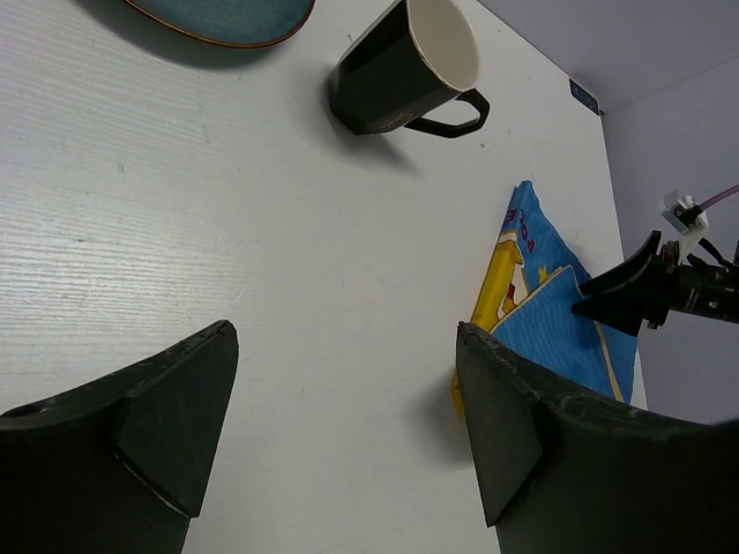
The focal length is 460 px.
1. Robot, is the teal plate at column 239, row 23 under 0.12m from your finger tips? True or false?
False.
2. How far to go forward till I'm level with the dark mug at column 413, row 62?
233mm.
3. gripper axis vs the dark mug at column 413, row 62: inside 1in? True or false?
False.
